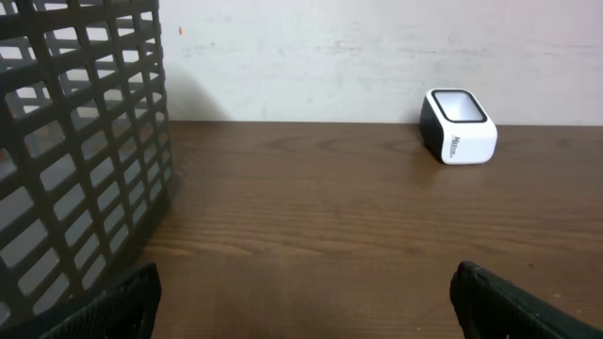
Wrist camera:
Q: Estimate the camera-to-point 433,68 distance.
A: 0.564 m
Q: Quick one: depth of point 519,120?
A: 0.619 m
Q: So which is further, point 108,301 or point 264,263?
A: Point 264,263
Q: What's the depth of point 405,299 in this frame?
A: 0.281 m
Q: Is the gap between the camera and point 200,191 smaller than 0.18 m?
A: No
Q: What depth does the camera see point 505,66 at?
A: 0.564 m
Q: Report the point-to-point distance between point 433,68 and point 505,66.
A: 0.135 m
